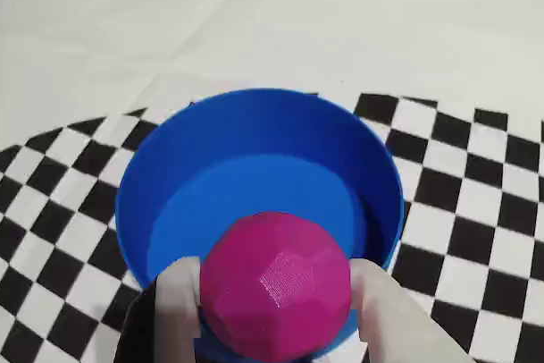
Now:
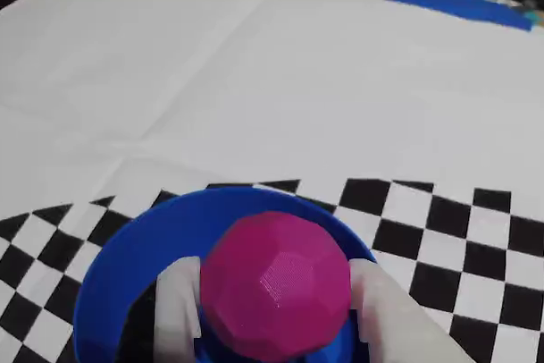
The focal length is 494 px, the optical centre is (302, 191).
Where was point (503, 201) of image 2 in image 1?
[501, 121]
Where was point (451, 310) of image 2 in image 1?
[453, 211]
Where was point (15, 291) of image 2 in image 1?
[49, 198]
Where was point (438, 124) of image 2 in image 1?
[443, 51]
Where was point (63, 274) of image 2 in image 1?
[97, 178]
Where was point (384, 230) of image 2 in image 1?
[393, 138]
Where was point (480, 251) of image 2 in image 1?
[479, 162]
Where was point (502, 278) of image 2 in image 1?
[500, 186]
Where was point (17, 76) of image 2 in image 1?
[45, 9]
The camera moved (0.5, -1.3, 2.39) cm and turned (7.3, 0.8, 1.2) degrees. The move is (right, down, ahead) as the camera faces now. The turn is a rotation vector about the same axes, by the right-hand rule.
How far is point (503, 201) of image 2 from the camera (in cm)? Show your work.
Same point in image 1: (501, 121)
Lens distortion: too large to triangulate
Estimated depth ≈ 21.7 cm
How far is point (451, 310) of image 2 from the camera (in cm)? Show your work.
Same point in image 1: (453, 211)
Lens distortion: too large to triangulate
Estimated depth ≈ 18.1 cm
